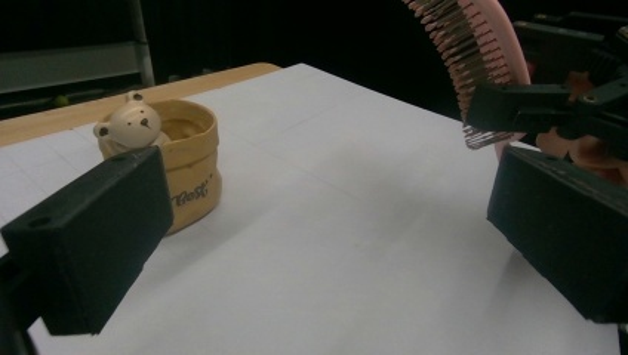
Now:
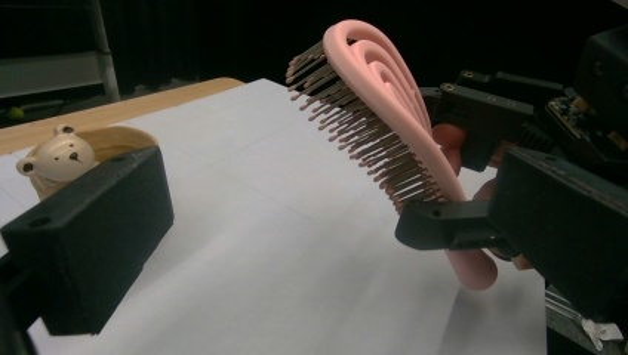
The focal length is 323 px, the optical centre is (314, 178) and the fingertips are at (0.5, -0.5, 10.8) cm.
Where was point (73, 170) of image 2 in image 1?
[143, 136]
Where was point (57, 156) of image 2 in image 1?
[129, 121]
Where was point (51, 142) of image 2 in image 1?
[123, 108]
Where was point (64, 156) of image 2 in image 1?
[136, 121]
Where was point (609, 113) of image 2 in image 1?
out of view
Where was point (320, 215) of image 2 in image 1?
[367, 194]
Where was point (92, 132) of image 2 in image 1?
[153, 104]
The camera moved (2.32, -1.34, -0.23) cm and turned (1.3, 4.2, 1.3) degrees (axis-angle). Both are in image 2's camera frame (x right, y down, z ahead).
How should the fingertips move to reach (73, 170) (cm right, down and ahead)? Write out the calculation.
Match in image 1: (143, 136)
Lens distortion: small
Corrected for the turn = (143, 136) rotated by (-1.3, -4.2, -1.3) degrees = (111, 146)
Shift in x = 111 − 73 = 38 px
Pixels from centre = 111 − 314 = -203 px
Depth = (focal length × move right − pixels from centre × move ahead) ÷ shift = (323 × 2.32 − (-203) × (-0.23)) ÷ 38 = (749.36 − 46.69) ÷ 38 = 702.67 ÷ 38 = 18.5 cm
Right of the camera ≈ -14.0 cm
Down from the camera ≈ -0.4 cm
Offset = (right, down, depth) − fingertips = (-14.0, -0.4, 18.5) − (0.5, -0.5, 10.8) = (-14.5, 0.1, 7.7) cm
Would the fingertips close on that exact spot? no
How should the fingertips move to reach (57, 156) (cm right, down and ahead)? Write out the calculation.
Match in image 1: (129, 121)
Lens distortion: small
Corrected for the turn = (129, 121) rotated by (-1.3, -4.2, -1.3) degrees = (96, 131)
Shift in x = 96 − 57 = 39 px
Pixels from centre = 96 − 314 = -218 px
Depth = (focal length × move right − pixels from centre × move ahead) ÷ shift = (323 × 2.32 − (-218) × (-0.23)) ÷ 39 = (749.36 − 50.14) ÷ 39 = 699.22 ÷ 39 = 17.9 cm
Right of the camera ≈ -14.5 cm
Down from the camera ≈ -1.2 cm
Offset = (right, down, depth) − fingertips = (-14.5, -1.2, 17.9) − (0.5, -0.5, 10.8) = (-15.0, -0.7, 7.1) cm
Would the fingertips close on that exact spot? no
